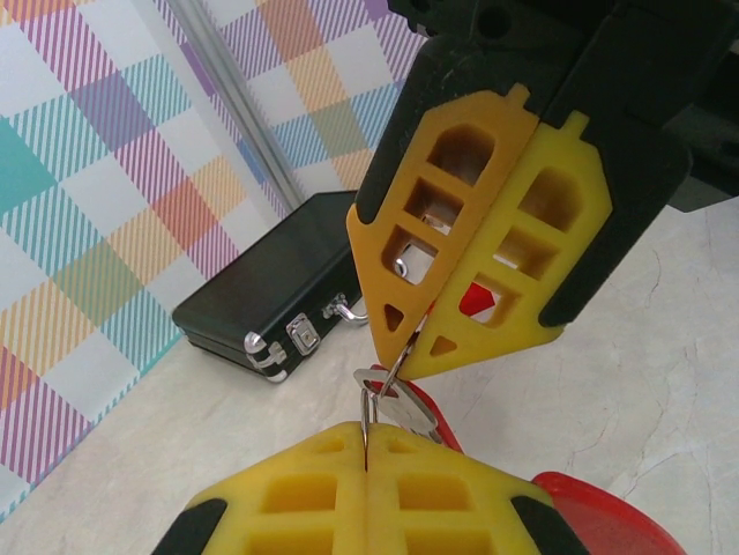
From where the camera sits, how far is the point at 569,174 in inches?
3.20

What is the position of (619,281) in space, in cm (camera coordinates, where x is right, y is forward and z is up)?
(22.3, 39.2, -0.2)

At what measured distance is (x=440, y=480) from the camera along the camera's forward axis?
2.81 inches

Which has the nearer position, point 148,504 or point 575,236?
point 575,236

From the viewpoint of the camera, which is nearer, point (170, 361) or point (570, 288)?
point (570, 288)

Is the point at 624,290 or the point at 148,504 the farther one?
the point at 148,504

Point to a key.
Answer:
(410, 405)

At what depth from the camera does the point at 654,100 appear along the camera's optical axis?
0.242ft

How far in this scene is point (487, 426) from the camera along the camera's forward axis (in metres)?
0.330

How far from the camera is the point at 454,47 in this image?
8.2cm

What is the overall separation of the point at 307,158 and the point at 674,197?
2.565 ft

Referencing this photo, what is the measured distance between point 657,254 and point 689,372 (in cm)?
13.6

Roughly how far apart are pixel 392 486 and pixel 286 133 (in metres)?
0.838

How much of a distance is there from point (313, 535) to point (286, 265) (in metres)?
0.495

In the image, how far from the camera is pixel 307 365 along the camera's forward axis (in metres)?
0.479

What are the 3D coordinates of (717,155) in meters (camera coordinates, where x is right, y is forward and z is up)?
(0.082, 0.103, 0.028)

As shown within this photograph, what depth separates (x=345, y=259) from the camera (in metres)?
0.511

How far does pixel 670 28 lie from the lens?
0.071m
